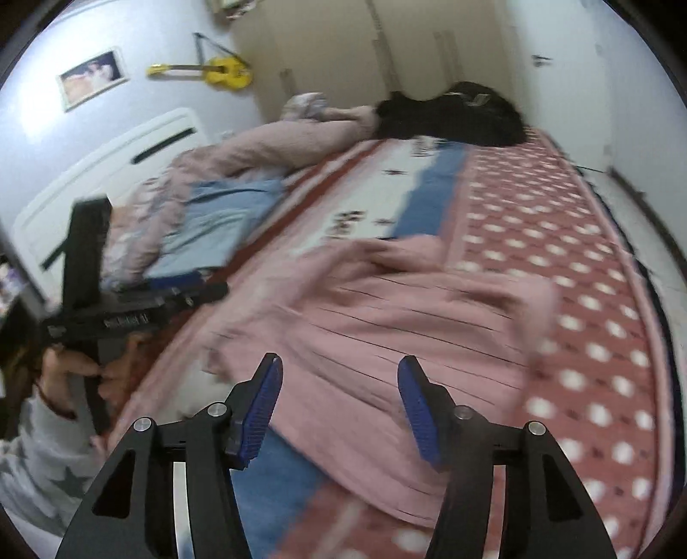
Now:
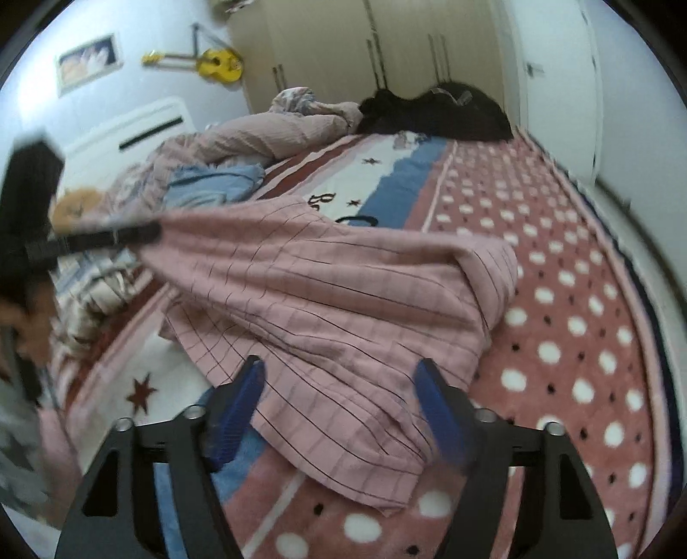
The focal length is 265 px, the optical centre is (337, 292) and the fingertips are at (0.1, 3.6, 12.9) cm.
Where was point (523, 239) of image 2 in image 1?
[550, 261]
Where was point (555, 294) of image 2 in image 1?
[580, 320]
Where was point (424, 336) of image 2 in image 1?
[468, 374]
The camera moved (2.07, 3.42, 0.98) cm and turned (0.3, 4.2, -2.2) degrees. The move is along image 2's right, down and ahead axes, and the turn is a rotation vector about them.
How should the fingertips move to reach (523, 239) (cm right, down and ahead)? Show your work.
Match in image 1: (550, 261)
Lens distortion: too large to triangulate
Estimated depth ~ 24.1 cm
Right of the camera ~ 21.1 cm
Down from the camera ~ -6.0 cm
From the fingertips = (right, down, depth) - fingertips = (21.1, -6.0, 24.1) - (0.1, 3.6, 12.9) = (21.0, -9.6, 11.2) cm
Would the fingertips close on that exact spot? no
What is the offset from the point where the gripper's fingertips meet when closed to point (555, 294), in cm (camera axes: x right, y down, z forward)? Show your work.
Match in image 1: (580, 320)
Lens distortion: too large to triangulate
Estimated depth ~ 17.4 cm
Right of the camera ~ 19.3 cm
Down from the camera ~ 0.2 cm
From the fingertips = (right, down, depth) - fingertips = (19.3, 0.2, 17.4) - (0.1, 3.6, 12.9) = (19.2, -3.4, 4.5) cm
Would the fingertips close on that exact spot? no
